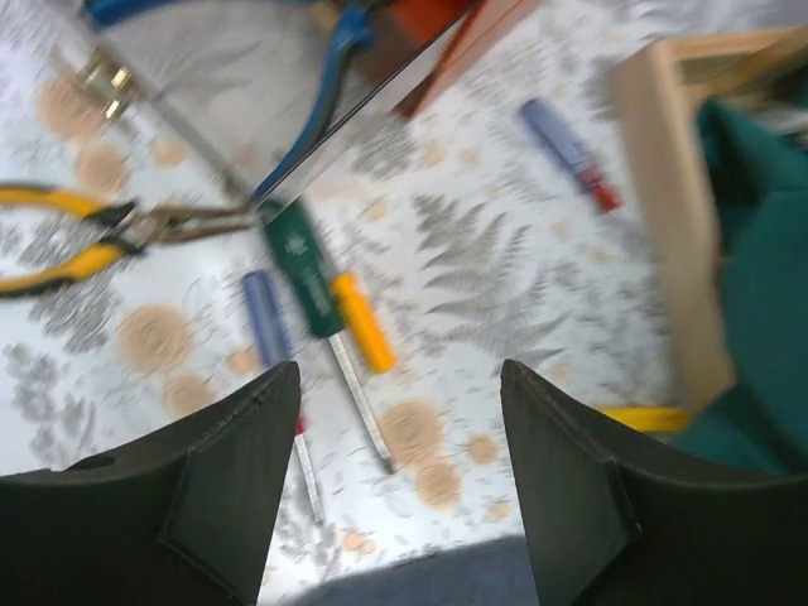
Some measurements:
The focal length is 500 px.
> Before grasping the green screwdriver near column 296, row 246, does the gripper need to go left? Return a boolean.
true
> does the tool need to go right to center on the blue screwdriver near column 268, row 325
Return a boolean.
false
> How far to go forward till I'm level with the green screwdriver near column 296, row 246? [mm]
140
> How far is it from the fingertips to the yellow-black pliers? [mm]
220
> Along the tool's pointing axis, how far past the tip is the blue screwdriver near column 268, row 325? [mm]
105
